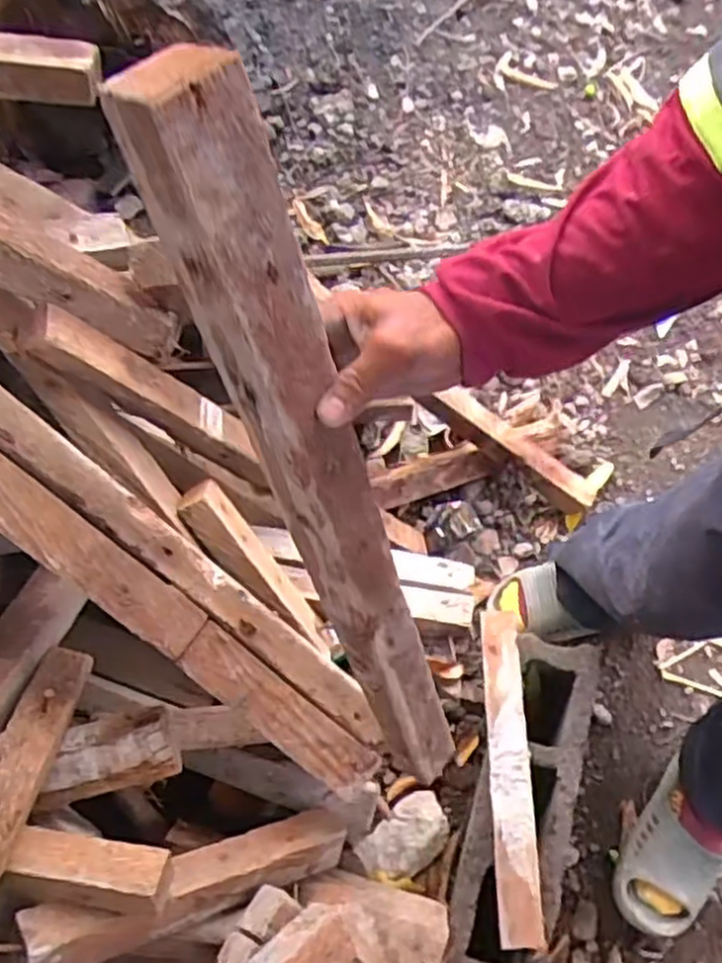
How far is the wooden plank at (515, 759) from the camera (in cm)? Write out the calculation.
Edges: (496, 611), (524, 950)
Physical size ≈ 36.2 cm
Size in pixels = √((524 − 496)² + (950 − 611)²) = 340 px
Focal length ≈ 770 px
Distance from the camera = focal length × physical size / size in pixels = 770 × 36.2 / 340 = 82.0 cm
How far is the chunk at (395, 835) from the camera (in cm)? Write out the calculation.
Edges: (369, 875), (441, 806)
Physical size ≈ 11.6 cm
Size in pixels = √((441 − 369)² + (875 − 806)²) = 100 px
Distance from the camera = focal length × physical size / size in pixels = 770 × 11.6 / 100 = 89.3 cm
